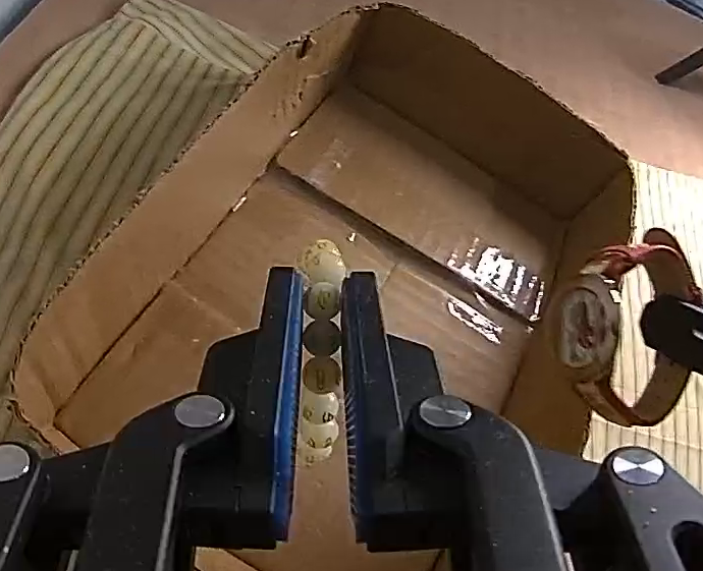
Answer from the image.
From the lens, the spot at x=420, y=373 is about 0.098 m away.
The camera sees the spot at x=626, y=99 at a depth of 0.441 m.
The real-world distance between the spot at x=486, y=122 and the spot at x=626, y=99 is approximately 0.193 m.
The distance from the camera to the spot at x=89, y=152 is 0.271 m.
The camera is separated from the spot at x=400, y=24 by 0.301 m.
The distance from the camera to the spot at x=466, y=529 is 0.071 m.
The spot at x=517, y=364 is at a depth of 0.292 m.
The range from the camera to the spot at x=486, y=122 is 0.322 m.
